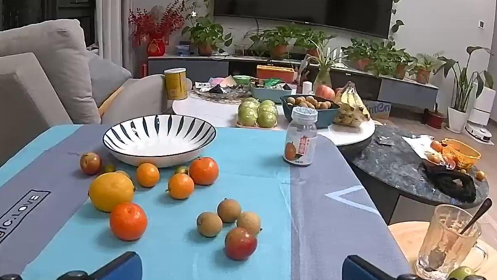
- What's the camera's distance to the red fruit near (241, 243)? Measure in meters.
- 0.283 m
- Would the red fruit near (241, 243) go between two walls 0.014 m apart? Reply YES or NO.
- NO
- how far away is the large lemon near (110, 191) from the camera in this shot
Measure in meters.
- 0.324 m
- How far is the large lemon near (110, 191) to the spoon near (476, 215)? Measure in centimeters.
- 53.0 cm
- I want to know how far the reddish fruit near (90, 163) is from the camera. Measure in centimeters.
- 40.3 cm
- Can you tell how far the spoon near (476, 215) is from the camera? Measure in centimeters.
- 38.3 cm
